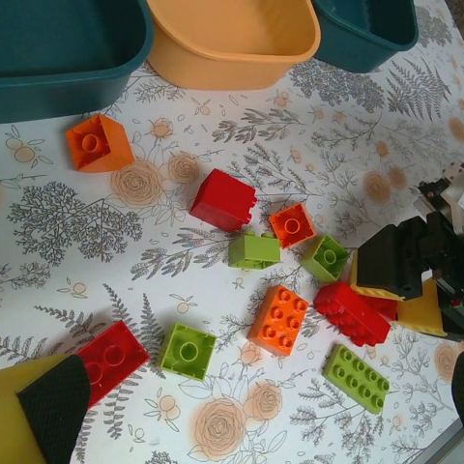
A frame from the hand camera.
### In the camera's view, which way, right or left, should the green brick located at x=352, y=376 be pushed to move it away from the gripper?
Right

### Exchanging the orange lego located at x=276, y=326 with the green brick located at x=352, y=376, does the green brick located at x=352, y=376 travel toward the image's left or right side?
Left

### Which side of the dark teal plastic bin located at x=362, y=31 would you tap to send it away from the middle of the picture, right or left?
Left

